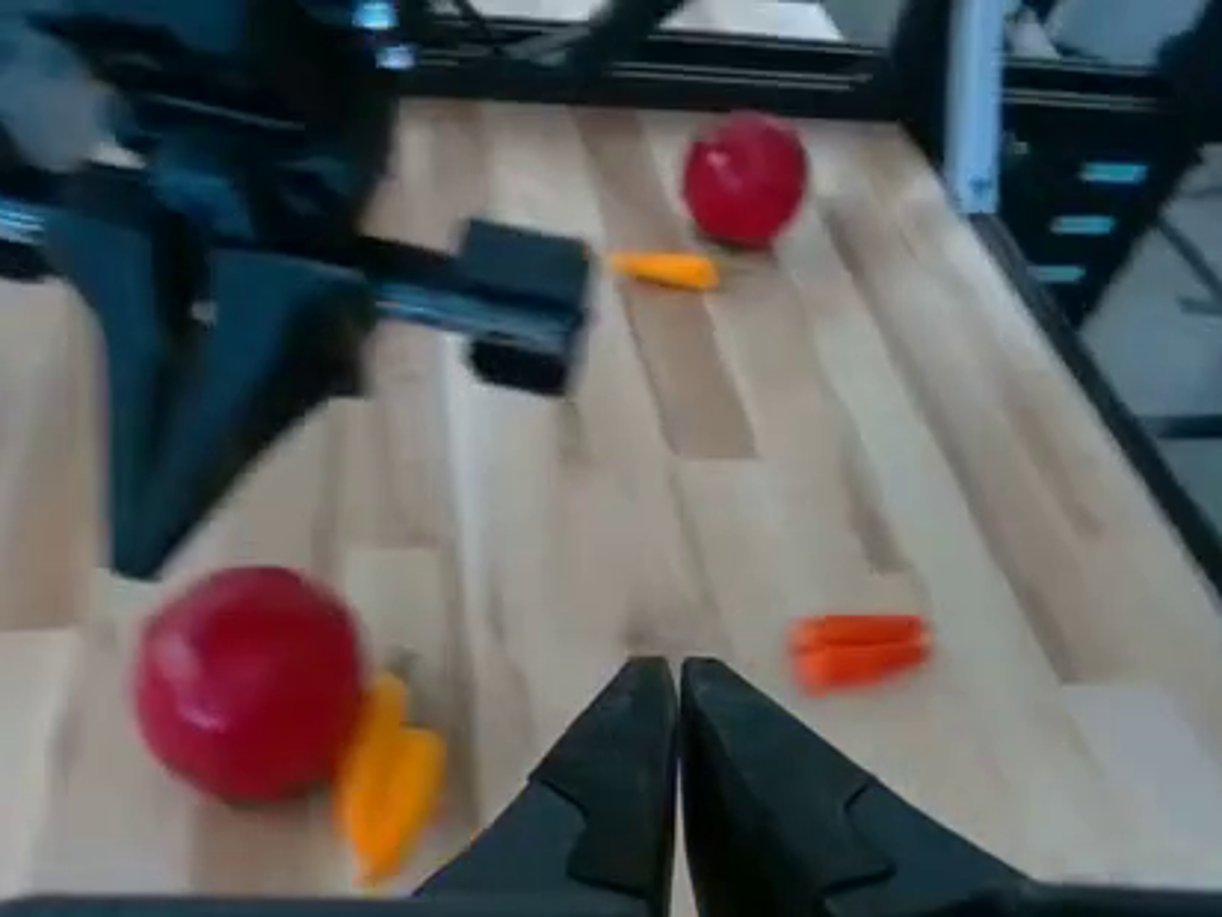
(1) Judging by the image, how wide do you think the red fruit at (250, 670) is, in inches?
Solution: 2.4
